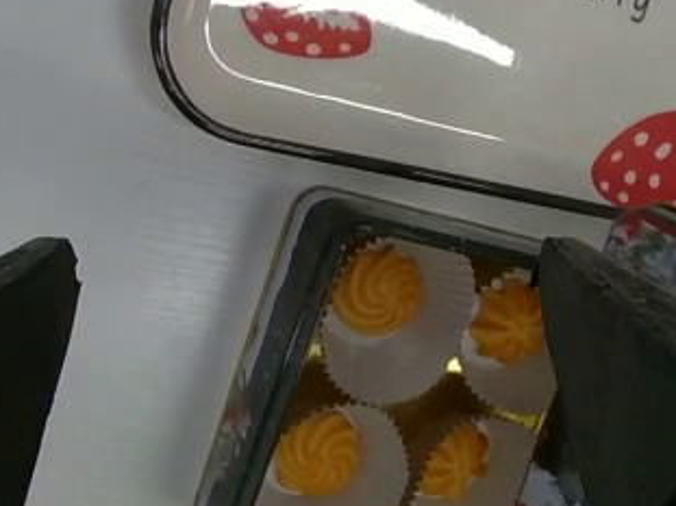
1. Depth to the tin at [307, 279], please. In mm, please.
335 millimeters.
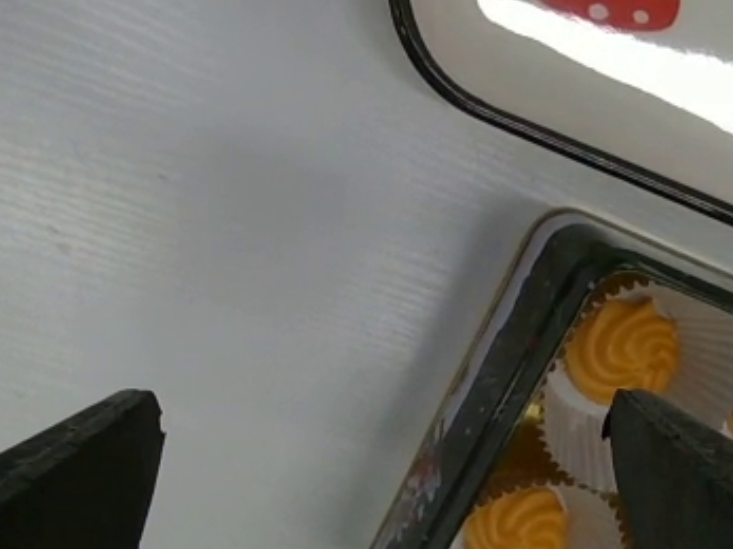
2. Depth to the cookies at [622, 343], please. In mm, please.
281 millimeters.
